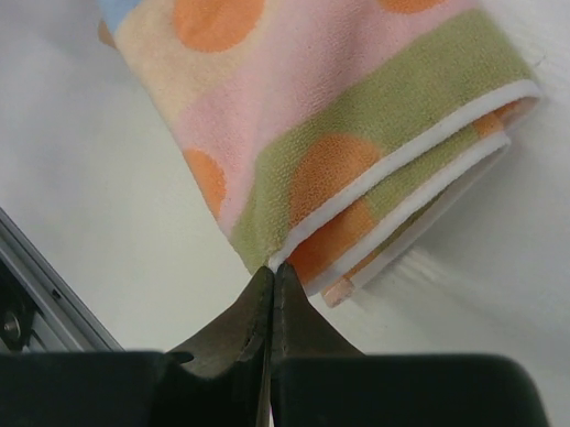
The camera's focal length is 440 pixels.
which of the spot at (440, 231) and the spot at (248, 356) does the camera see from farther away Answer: the spot at (440, 231)
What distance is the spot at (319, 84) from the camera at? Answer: ~15.4 cm
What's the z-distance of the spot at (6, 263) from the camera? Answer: ~43.0 cm
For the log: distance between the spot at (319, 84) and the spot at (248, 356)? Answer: ~10.9 cm
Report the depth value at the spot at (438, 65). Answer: ~14.9 cm
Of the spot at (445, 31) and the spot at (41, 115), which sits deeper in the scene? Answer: the spot at (41, 115)
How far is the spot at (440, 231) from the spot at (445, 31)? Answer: ~7.9 cm
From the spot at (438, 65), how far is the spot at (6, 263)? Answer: ~44.4 cm
